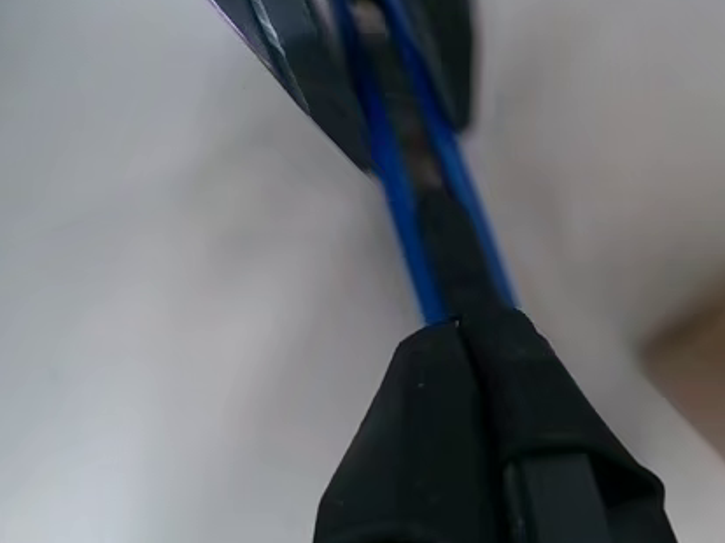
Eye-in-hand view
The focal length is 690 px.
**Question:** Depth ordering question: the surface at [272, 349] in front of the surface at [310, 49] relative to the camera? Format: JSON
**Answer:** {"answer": false}

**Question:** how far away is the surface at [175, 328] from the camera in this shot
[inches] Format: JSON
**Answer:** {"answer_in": 5.4}

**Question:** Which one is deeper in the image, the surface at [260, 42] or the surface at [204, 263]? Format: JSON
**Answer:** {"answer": "surface at [204, 263]"}

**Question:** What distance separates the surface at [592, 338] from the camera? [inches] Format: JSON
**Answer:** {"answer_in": 4.7}

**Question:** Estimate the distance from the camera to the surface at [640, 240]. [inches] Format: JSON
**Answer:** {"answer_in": 4.8}

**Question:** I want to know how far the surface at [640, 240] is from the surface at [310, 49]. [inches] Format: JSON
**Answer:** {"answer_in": 2.6}

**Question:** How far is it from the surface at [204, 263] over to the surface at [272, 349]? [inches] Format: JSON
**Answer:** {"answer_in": 0.9}

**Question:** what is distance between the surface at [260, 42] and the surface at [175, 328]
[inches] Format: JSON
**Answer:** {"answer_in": 2.5}

